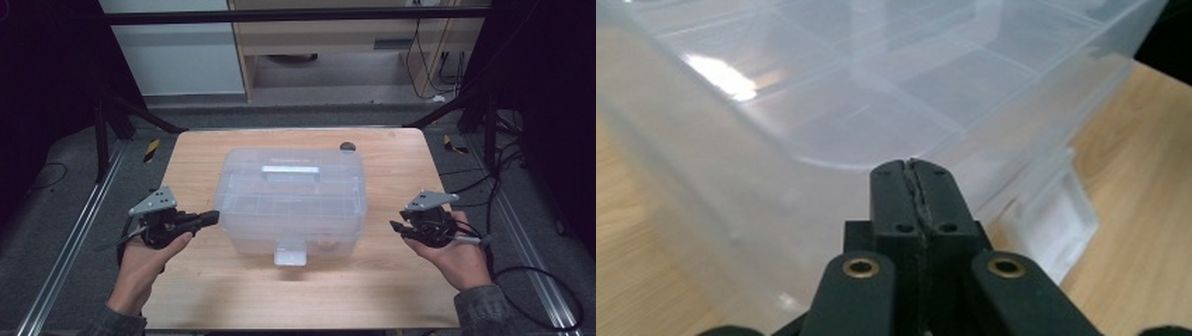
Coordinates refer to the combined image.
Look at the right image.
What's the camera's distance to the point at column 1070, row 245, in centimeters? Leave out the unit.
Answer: 26.1
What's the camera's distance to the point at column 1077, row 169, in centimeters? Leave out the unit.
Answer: 40.9
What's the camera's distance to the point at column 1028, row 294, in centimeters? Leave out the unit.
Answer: 6.7
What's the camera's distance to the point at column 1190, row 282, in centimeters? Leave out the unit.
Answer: 33.9
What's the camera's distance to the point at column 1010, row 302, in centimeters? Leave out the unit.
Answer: 6.5
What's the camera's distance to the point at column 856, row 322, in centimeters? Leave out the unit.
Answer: 6.0
